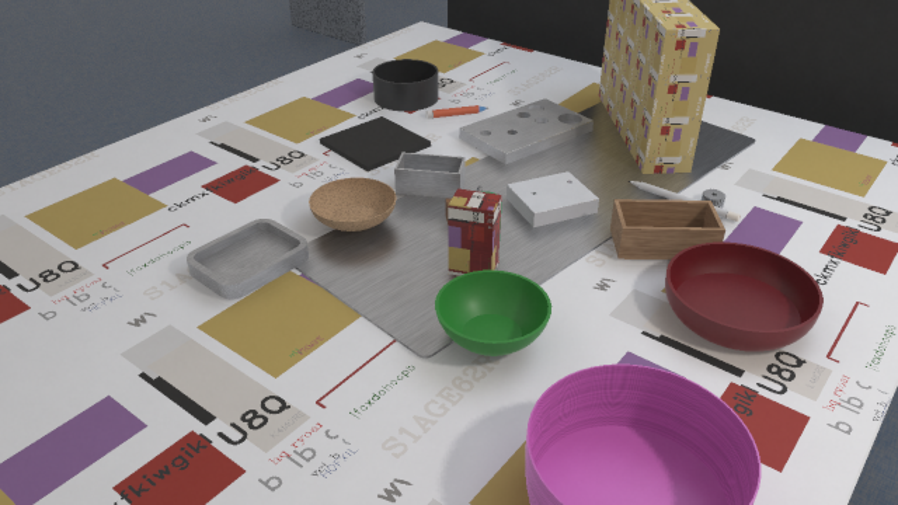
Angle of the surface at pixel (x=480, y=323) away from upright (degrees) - 89 degrees
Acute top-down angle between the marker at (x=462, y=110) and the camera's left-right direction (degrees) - 14 degrees
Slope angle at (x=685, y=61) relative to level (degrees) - 90 degrees
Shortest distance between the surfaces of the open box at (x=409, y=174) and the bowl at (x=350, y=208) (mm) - 26 mm
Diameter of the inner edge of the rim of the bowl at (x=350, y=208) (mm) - 91 mm
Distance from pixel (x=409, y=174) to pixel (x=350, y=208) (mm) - 78 mm
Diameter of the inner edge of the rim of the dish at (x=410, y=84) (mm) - 88 mm
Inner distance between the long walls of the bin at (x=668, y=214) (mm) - 49 mm
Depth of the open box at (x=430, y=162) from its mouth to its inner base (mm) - 30 mm
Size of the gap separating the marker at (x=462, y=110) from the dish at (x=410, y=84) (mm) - 25 mm
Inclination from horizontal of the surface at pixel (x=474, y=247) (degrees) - 90 degrees
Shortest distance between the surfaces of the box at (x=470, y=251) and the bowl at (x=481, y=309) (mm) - 30 mm
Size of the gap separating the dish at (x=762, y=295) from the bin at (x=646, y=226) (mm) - 12 mm
